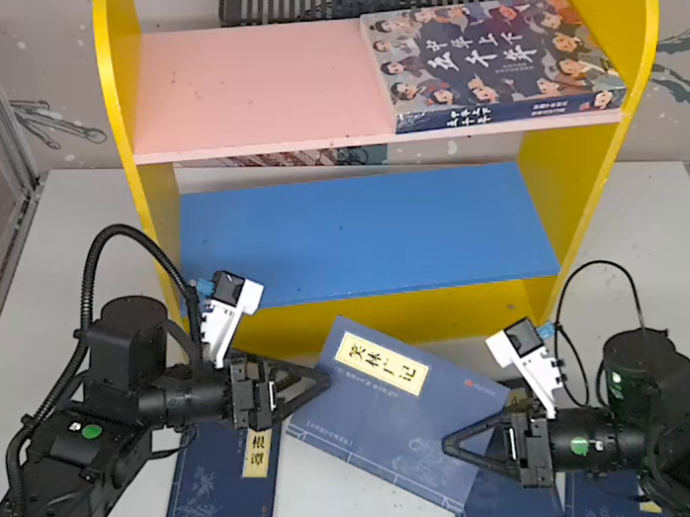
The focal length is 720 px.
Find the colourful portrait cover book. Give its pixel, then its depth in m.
(506, 60), 0.734 m
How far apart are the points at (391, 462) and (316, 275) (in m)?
0.287
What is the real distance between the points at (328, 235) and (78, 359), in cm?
42.1
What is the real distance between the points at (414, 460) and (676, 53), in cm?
78.1
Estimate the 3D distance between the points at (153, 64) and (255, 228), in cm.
27.5
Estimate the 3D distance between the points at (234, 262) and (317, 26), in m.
0.304
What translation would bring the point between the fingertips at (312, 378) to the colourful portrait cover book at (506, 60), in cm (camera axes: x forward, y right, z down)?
-0.2, 19.8, -32.5
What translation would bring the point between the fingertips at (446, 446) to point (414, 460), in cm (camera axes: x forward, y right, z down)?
-0.6, -3.1, 1.1
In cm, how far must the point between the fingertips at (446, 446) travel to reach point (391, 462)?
5.5
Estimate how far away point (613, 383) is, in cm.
60.1
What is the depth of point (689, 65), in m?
1.108
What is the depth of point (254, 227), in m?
0.966
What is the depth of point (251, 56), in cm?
78.0
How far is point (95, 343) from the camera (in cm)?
59.5
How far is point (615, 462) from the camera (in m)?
0.626
